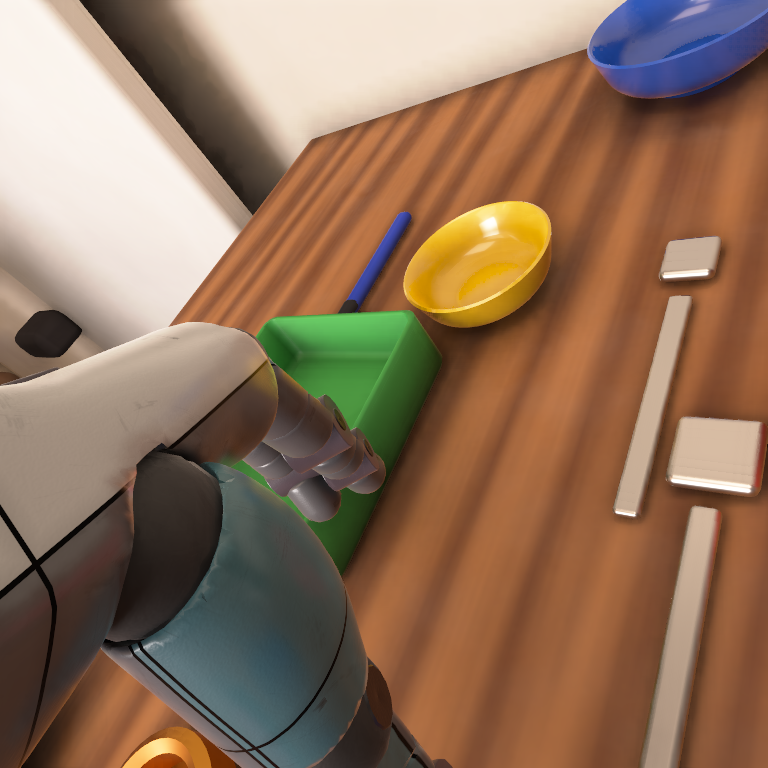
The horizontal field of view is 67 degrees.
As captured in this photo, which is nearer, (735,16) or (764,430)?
(764,430)

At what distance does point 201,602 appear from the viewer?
90 mm

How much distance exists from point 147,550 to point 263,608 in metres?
0.021

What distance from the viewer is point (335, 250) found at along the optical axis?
0.549 meters

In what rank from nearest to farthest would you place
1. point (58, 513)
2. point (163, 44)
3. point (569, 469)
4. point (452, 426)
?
point (58, 513)
point (569, 469)
point (452, 426)
point (163, 44)

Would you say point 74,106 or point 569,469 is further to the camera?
point 74,106

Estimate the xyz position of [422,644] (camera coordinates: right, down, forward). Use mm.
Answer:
(18, 118, 266)

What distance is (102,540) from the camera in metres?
0.078

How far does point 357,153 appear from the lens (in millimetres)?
671

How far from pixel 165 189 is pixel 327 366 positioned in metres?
0.462

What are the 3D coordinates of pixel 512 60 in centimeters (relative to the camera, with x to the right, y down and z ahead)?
(12.8, -32.3, 58.4)

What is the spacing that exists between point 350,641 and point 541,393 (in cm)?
23.3

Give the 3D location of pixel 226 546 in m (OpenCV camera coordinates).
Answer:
(-0.025, 0.026, 0.093)

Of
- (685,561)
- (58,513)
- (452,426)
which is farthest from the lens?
(452,426)

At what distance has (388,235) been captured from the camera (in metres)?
0.495

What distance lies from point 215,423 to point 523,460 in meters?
0.214

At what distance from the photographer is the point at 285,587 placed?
0.098m

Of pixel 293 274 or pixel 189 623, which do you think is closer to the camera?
pixel 189 623

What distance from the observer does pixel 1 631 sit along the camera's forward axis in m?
0.064

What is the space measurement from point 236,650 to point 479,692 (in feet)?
0.595

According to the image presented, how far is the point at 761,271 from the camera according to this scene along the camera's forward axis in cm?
29.8

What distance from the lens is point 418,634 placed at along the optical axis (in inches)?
10.62

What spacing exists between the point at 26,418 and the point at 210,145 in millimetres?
906
